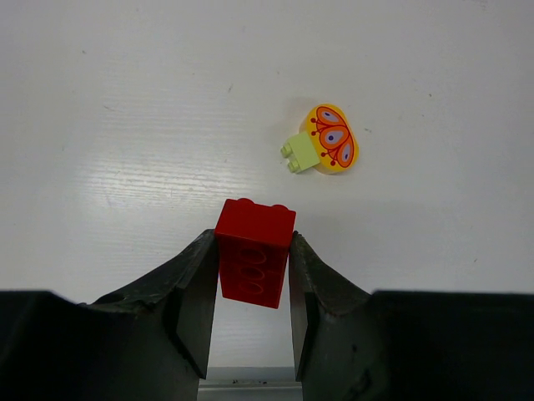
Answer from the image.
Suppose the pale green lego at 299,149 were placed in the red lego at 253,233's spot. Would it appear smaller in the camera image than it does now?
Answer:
no
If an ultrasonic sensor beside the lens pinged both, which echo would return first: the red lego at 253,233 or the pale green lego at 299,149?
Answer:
the red lego
